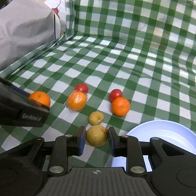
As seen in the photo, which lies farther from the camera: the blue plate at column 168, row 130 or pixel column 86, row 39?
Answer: pixel column 86, row 39
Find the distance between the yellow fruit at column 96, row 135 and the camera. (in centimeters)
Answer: 13.3 cm
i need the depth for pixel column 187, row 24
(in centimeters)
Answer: 36.4 cm
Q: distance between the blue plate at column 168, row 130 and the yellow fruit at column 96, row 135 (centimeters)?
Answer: 17.9 cm
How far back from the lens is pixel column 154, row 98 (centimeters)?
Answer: 31.7 cm
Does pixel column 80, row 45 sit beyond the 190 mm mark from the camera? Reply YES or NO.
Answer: YES
